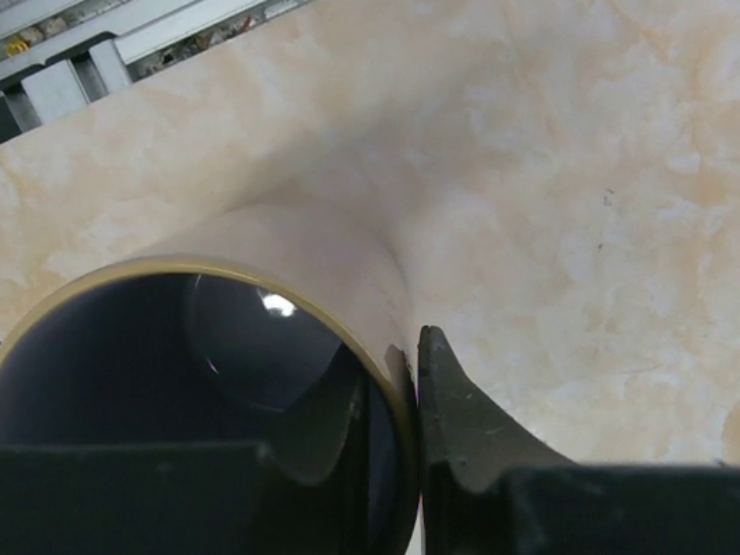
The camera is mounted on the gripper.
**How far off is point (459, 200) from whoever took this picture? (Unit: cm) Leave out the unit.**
21.7

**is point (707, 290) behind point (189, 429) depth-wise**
yes

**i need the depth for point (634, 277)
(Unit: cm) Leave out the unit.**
21.9

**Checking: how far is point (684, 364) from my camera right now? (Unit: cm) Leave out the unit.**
22.4

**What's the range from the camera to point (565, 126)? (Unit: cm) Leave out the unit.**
21.0

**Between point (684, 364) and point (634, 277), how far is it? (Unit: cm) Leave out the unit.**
4.0

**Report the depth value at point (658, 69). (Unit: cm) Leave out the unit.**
20.4

